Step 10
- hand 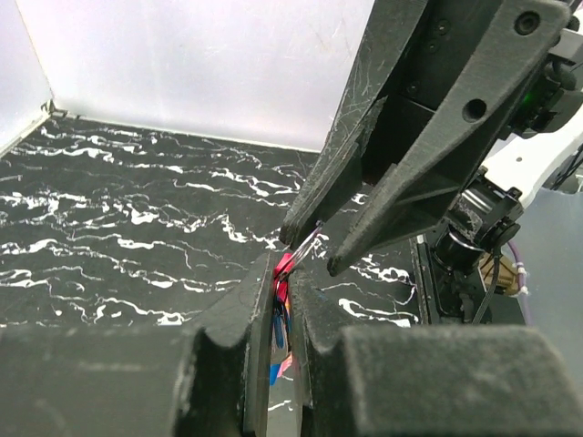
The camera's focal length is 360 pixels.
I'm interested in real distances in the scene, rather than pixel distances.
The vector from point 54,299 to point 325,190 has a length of four hundred thirty millimetres.
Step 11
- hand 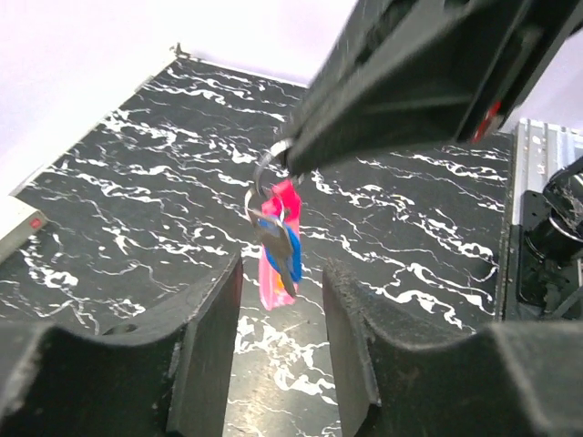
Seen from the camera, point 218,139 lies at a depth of six hundred twenty-eight millimetres.
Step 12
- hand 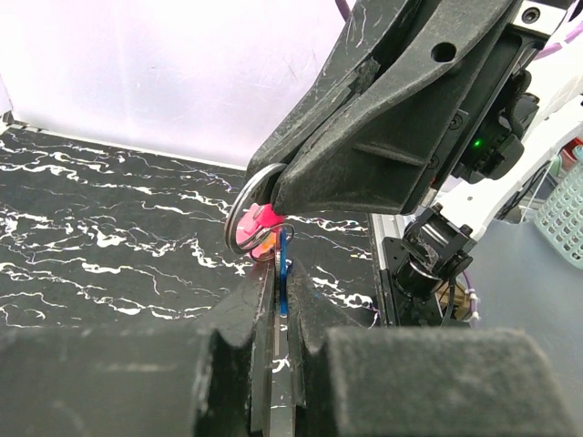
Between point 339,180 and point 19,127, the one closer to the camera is point 339,180.
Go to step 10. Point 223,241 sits five hundred twenty-one millimetres from the camera.
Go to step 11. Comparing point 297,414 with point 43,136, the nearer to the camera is point 297,414.
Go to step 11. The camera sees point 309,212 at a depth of five hundred twenty-seven millimetres.
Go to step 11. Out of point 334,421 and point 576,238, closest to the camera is point 334,421.
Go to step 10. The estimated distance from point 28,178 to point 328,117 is five hundred thirty-two millimetres.
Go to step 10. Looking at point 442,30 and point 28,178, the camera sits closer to point 442,30.
